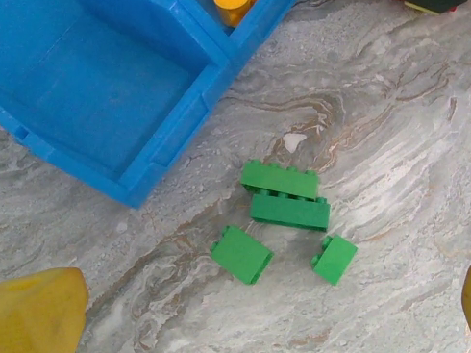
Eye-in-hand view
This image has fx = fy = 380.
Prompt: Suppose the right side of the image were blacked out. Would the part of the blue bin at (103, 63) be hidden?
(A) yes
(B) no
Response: (B) no

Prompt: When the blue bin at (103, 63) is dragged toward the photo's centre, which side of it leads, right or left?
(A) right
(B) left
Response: (A) right

